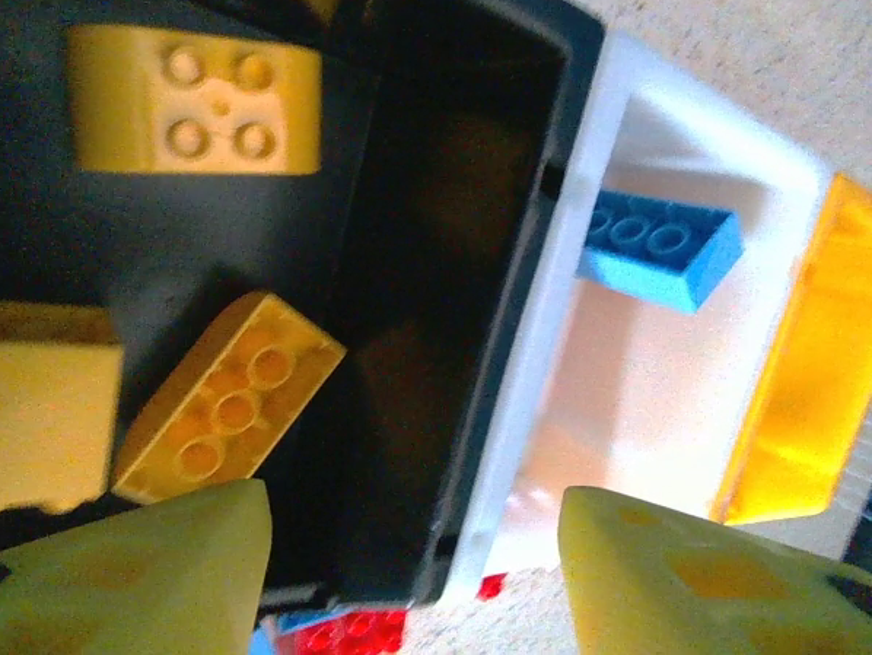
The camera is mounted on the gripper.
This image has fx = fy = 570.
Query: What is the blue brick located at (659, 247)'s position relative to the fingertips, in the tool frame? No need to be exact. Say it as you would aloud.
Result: Right: eighty-five millimetres, up: one millimetre, forward: one hundred eighteen millimetres
